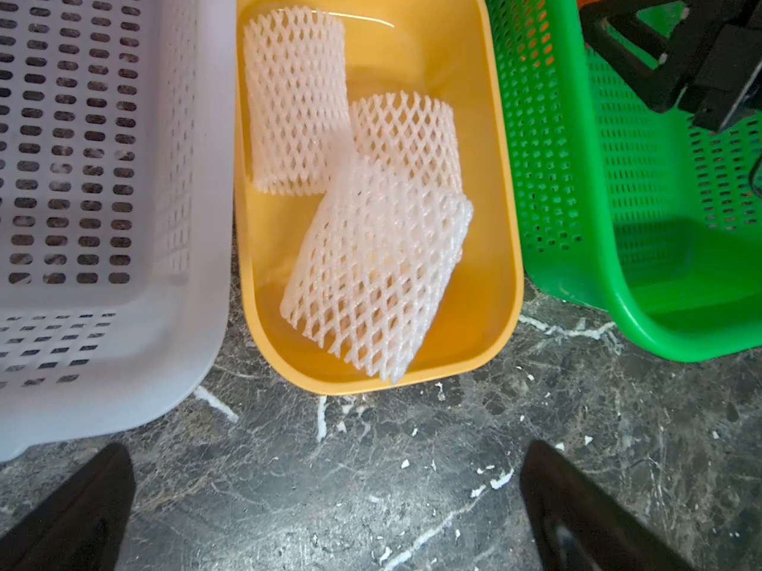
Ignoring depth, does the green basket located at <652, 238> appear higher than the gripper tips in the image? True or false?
true
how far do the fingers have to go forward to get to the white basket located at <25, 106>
about 168 millimeters
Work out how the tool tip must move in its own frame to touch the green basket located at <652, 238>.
296 millimeters to the right, then 76 millimeters down, then 257 millimeters forward
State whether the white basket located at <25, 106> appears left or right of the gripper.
left
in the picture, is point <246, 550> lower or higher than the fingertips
lower
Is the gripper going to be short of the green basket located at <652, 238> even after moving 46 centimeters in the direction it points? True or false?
false
